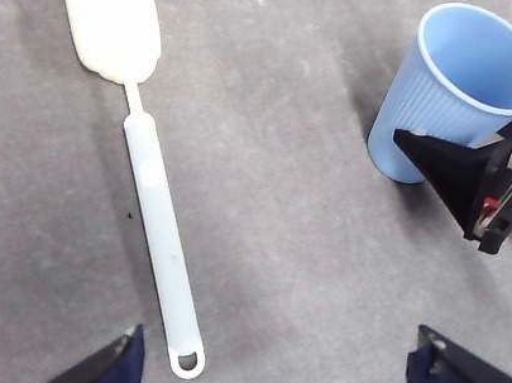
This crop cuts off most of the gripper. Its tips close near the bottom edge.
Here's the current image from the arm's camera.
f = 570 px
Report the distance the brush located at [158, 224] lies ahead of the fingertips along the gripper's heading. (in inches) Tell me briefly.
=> Close to 8.6 in.
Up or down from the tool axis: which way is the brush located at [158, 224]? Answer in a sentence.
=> You'd move down.
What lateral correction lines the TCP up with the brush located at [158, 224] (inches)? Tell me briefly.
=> Around 2.9 in left.
